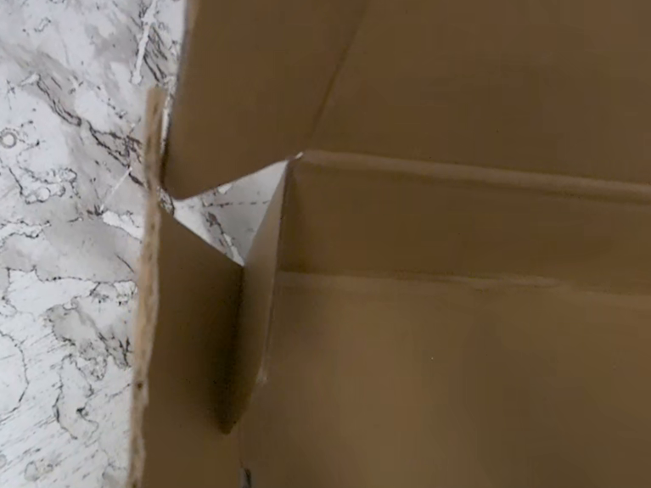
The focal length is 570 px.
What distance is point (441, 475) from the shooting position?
0.189m

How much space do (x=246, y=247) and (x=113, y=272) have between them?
0.145ft

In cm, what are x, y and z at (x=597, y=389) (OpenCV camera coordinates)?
(8.5, 4.8, 22.9)

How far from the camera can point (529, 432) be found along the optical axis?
8.31 inches

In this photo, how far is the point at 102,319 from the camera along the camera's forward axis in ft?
0.532

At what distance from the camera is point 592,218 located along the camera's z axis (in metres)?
0.179

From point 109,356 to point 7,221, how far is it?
52mm

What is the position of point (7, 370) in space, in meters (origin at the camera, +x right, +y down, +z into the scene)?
(-0.091, 0.033, 0.146)

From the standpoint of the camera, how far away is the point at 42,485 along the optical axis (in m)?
0.139

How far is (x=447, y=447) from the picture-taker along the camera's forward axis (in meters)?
0.194

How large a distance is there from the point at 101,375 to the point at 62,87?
3.64 inches

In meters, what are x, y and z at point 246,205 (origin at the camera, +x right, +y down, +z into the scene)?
(-0.027, -0.012, 0.194)

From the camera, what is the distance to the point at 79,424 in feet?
0.489

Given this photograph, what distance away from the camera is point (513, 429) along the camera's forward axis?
0.209 metres

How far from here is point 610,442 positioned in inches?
8.80
